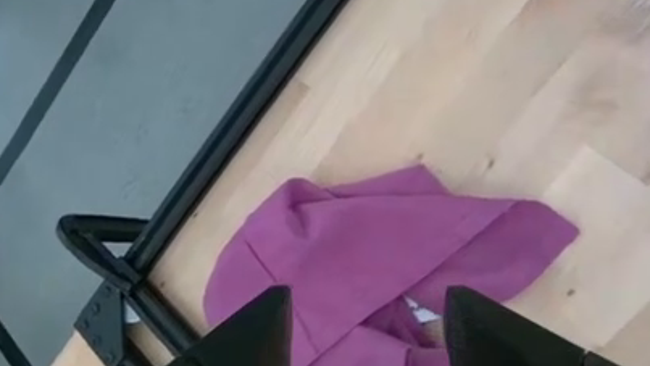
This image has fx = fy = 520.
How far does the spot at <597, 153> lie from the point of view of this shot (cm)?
The spot at <597, 153> sits about 34.7 cm away.
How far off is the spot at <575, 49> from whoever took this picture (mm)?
The depth is 359 mm.
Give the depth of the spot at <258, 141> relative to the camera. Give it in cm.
43.7 cm or so.
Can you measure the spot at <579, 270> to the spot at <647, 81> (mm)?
It comes to 129 mm.
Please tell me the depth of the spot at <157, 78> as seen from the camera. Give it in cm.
Somewhere near 153.2 cm.
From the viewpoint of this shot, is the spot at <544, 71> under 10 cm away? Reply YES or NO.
NO
